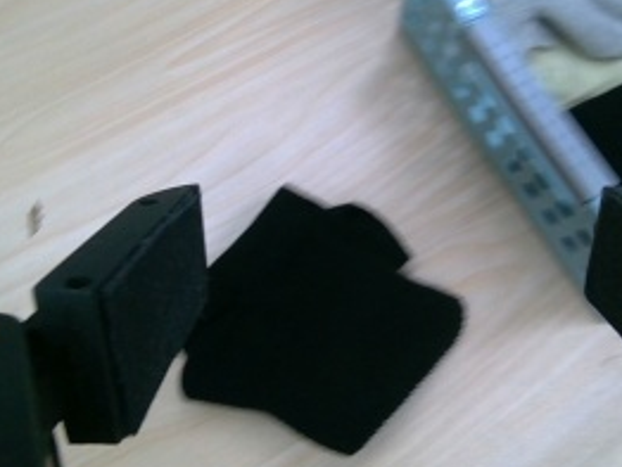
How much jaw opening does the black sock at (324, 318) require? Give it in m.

0.105 m.

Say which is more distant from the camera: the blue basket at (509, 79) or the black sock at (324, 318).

The black sock.

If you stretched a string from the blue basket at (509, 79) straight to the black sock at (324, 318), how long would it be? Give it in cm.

13.0 cm.

